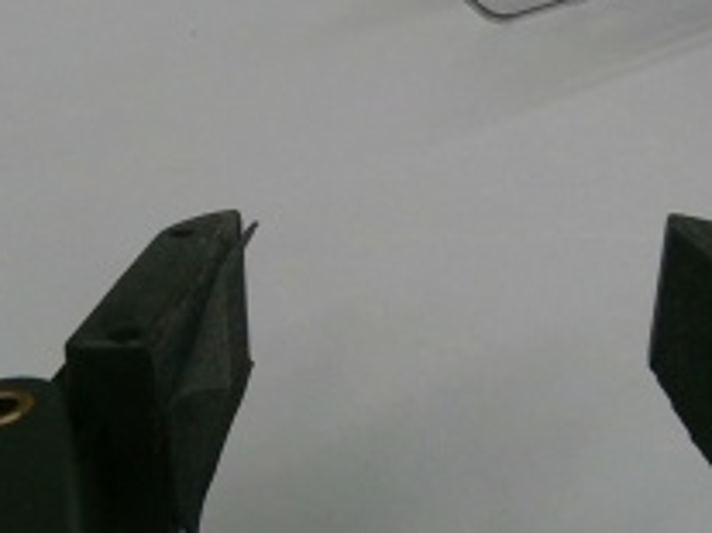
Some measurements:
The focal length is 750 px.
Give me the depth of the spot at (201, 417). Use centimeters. ~8.4 cm
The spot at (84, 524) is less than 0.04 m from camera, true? no
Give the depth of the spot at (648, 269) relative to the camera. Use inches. ~8.0 in
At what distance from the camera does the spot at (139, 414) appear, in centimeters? ~7.2 cm
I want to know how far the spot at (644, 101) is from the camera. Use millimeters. ~250 mm
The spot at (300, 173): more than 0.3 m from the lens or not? no
